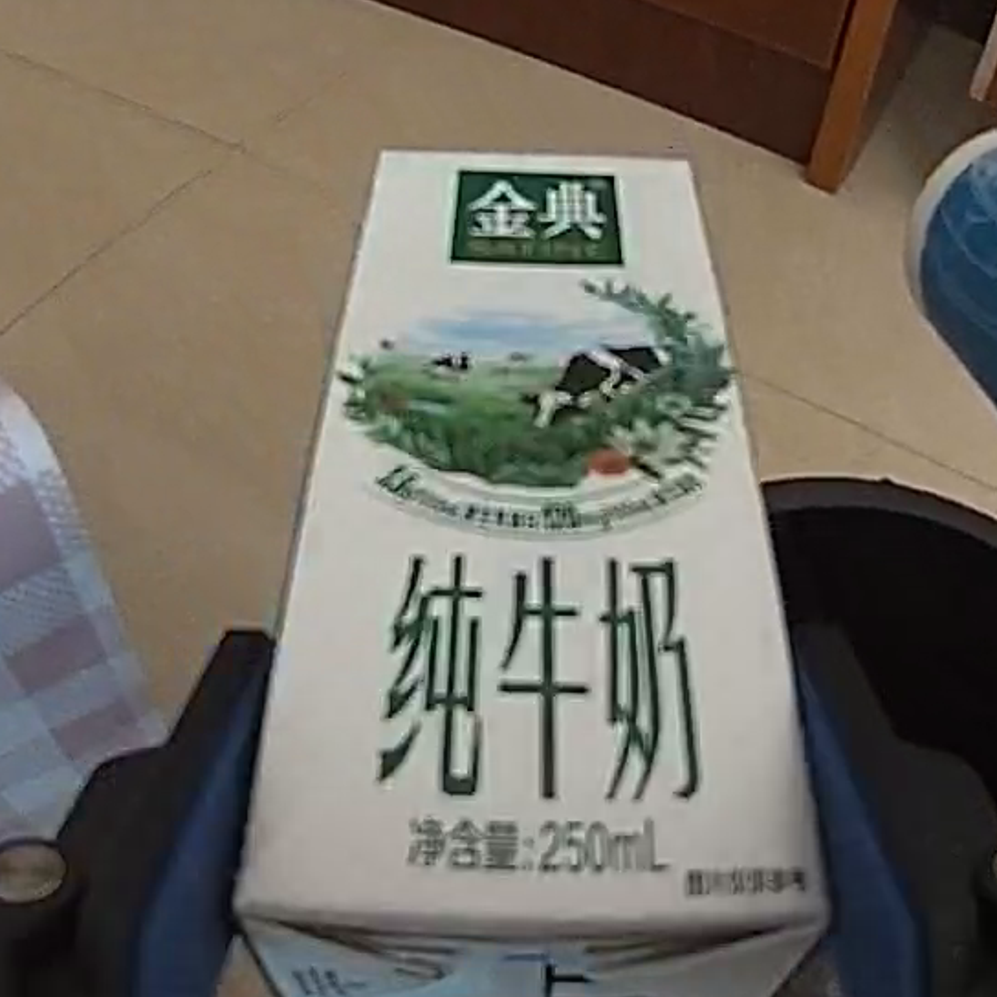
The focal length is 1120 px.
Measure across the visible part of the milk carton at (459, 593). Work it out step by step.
Real span: about 5.1 cm
Edges: (287, 590), (777, 601)
Span in the image = sqrt((777 - 287)^2 + (601 - 590)^2) = 490 px
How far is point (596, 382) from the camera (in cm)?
14.1
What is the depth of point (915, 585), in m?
0.43
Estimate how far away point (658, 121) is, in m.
1.00
